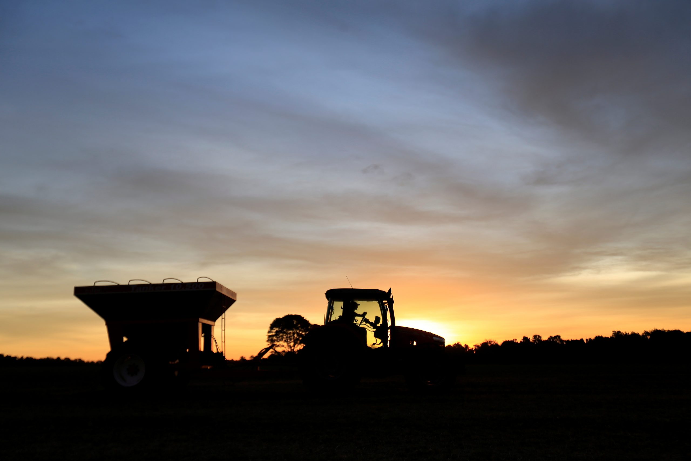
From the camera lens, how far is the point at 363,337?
552 inches

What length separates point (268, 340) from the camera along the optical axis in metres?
21.3

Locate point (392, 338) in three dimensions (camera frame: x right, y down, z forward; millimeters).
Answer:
(1220, 2780, 14172)

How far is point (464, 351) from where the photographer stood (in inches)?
559

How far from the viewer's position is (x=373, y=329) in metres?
14.2

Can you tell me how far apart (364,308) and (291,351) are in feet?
16.8

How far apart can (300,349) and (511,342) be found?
33176 millimetres

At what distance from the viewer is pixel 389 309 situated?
47.0 ft

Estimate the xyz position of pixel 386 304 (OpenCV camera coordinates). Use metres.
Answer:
(1.06, 1.92, 14.33)

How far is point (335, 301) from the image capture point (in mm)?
14430

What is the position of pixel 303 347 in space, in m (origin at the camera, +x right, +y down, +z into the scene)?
(-1.07, 3.01, 14.16)

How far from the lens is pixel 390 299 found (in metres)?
14.3

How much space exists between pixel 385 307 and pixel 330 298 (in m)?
1.46

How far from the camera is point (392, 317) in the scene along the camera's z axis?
46.9 feet

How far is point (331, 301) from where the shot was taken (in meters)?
14.5
